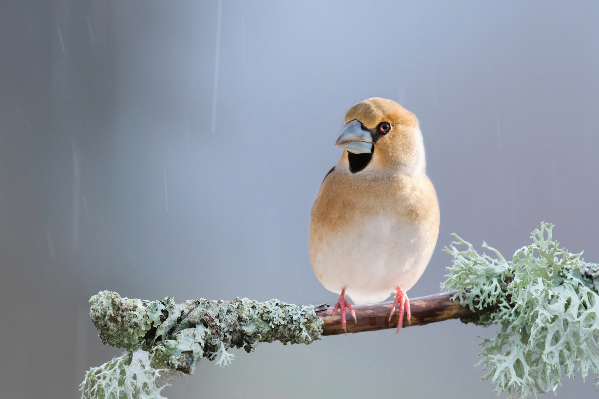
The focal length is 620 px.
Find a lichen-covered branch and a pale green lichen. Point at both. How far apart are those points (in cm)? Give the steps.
Lichen-covered branch: at (199, 327), depth ≈ 37.3 cm
Pale green lichen: at (124, 378), depth ≈ 35.9 cm
Gap across the image ≈ 4.9 cm
Depth gap = 37.3 − 35.9 = 1.4 cm
Straight-line distance = √(gap across the image² + depth gap²) = √(4.9² + 1.4²) = 5.1 cm
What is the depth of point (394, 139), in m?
0.425
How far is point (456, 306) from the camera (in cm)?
42.1
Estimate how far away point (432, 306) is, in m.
0.422
